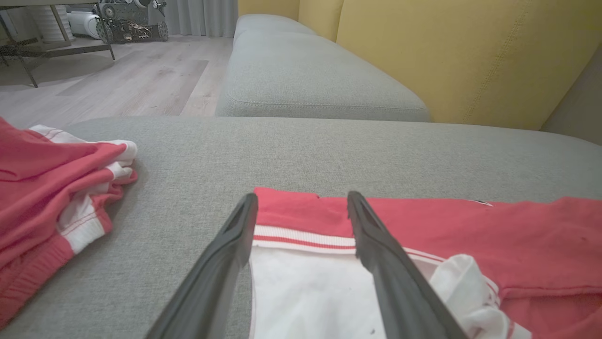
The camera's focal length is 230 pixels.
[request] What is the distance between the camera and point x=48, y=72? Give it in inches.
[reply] Around 57.3 inches.
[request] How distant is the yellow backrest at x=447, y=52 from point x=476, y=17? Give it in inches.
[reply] I'd say 3.7 inches.
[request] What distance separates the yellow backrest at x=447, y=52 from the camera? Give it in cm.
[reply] The yellow backrest at x=447, y=52 sits about 60.3 centimeters away.
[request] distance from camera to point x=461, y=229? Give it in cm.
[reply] Maybe 17.1 centimeters.
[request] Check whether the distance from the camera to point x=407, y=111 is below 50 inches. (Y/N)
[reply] Y
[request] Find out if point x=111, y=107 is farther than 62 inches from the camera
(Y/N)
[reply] N
